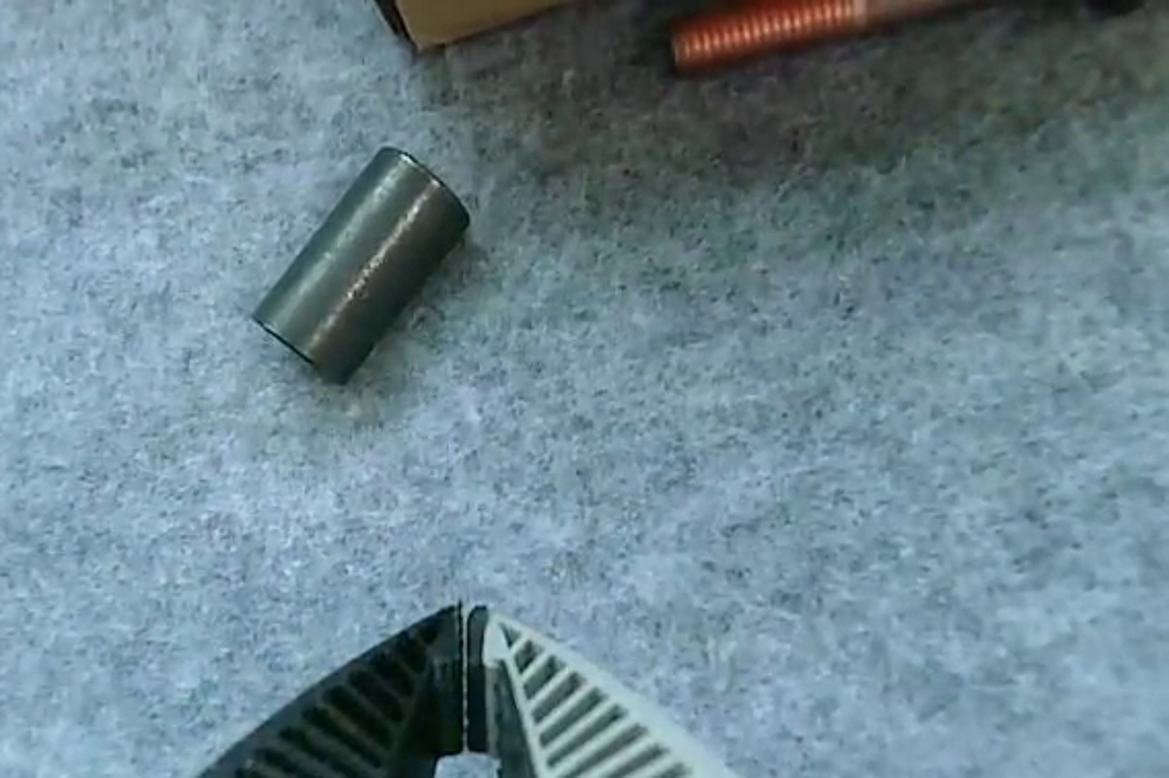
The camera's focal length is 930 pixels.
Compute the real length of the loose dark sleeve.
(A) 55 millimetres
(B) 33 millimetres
B
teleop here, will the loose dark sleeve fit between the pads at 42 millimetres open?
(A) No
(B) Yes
B
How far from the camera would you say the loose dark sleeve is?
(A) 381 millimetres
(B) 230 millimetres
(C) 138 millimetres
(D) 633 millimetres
C
